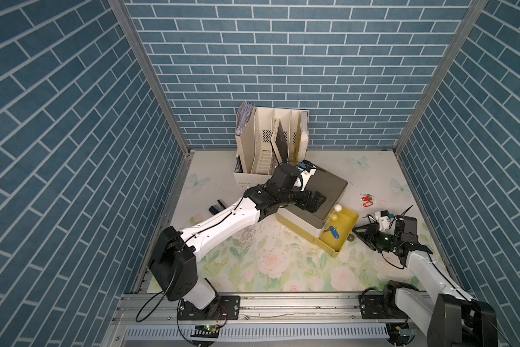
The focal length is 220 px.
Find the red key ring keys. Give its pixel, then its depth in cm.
(368, 198), 104.6 cm
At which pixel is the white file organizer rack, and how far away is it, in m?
(270, 137), 0.993 m
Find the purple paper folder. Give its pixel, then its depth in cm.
(245, 111), 96.5 cm
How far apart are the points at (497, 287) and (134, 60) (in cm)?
147.4
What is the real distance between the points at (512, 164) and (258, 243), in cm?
86.6
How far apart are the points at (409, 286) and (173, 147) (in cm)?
115.9
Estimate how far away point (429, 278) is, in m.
0.52
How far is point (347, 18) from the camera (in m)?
0.78
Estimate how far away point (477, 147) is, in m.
0.76
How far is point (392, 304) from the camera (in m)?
0.67
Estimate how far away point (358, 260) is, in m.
0.86
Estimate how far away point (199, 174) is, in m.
1.12
